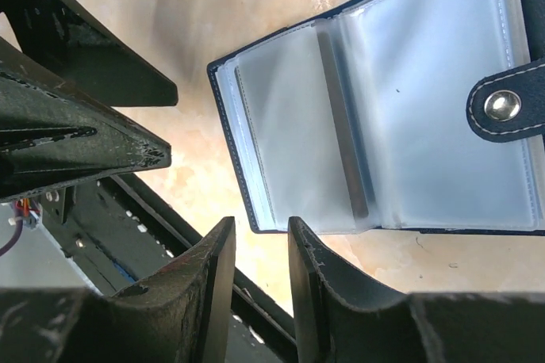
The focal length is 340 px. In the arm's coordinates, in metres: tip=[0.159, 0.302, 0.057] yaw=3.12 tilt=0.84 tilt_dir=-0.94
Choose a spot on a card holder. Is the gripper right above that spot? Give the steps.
Card holder: pixel (360, 154)
Where the gripper would land: (294, 205)
Error right in the picture ≈ 0.031 m
Error up in the picture ≈ 0.029 m
Picture right, in the arm's axes = (cos(yaw), sin(yaw)) = (cos(3.12), sin(3.12)) = (-1.000, 0.022)
Picture up, in the arm's axes = (-sin(yaw), cos(yaw)) = (-0.022, -1.000)
Move = error right × picture right + error up × picture up = 0.031 × (-1.000, 0.022) + 0.029 × (-0.022, -1.000) = (-0.032, -0.028) m
Goal = tip + move = (0.159, 0.302) + (-0.032, -0.028) = (0.127, 0.274) m
Length of the move = √((-0.032)² + (-0.028)²) = 0.043 m
Lined up (within 0.02 m)? 0.043 ≥ 0.02, so no
